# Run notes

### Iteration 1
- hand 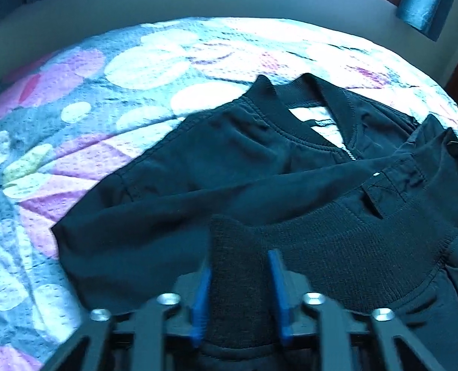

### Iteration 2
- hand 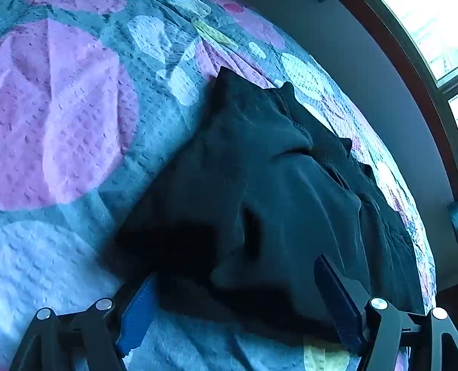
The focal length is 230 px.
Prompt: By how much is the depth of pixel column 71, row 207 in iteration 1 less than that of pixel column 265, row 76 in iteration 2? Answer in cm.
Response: 15.5 centimetres

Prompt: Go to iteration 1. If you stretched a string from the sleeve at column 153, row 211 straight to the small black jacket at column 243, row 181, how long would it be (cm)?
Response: 6.7 centimetres

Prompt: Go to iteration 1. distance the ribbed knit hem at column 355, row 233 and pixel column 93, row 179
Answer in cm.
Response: 20.0 centimetres

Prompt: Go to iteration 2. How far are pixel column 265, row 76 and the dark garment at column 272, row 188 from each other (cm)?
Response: 21.8 centimetres

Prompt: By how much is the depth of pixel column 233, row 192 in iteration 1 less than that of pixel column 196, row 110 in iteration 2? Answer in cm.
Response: 2.6 centimetres

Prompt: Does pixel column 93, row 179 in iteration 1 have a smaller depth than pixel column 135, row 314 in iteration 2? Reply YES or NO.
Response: NO

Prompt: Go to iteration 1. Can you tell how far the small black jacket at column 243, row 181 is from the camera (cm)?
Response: 16.8 centimetres

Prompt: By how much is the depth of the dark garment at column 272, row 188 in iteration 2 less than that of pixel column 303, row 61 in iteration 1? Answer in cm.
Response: 17.0 centimetres

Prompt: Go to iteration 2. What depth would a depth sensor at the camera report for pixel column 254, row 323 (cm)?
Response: 12.0 centimetres

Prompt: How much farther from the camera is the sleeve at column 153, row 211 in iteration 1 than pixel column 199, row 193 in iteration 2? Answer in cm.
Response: 2.5 centimetres

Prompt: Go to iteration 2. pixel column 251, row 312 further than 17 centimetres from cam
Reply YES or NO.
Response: NO

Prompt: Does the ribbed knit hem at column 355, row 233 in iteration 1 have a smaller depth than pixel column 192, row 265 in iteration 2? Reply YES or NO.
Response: NO

